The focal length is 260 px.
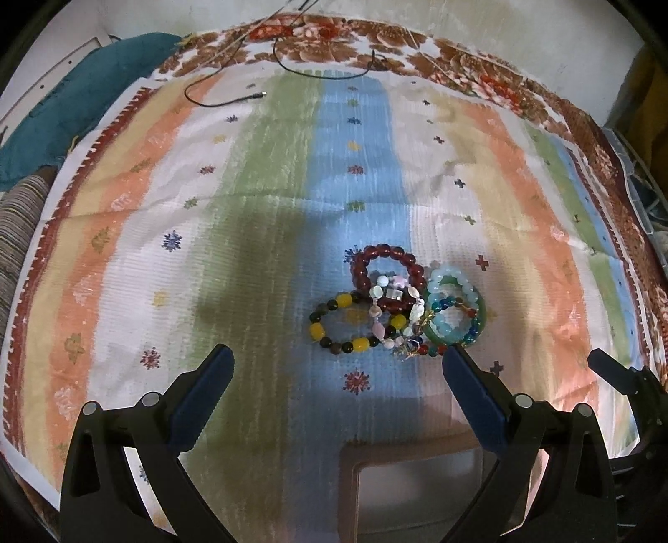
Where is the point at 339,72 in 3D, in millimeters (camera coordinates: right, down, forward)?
(2, -431, 420)

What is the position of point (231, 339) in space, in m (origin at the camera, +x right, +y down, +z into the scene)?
(-0.090, 0.053, 0.198)

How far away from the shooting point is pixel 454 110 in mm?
404

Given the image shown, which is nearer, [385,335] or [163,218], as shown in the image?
[385,335]

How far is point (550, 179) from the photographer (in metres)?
0.375

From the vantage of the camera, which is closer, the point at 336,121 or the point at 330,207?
the point at 330,207

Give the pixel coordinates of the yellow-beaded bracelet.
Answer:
[340,324]

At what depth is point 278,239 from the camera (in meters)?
0.244

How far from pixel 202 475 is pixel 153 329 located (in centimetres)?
13.7

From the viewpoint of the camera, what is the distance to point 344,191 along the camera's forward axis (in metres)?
0.276

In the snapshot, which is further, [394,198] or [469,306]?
[394,198]

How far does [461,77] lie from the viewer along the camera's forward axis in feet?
1.564

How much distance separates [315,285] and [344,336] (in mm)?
52

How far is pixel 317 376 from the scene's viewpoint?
7.73 inches

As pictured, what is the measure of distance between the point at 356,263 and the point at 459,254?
11.7 cm

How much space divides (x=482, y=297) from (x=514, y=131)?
0.486 meters

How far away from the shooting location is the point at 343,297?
0.742 feet

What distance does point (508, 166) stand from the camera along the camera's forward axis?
352 mm
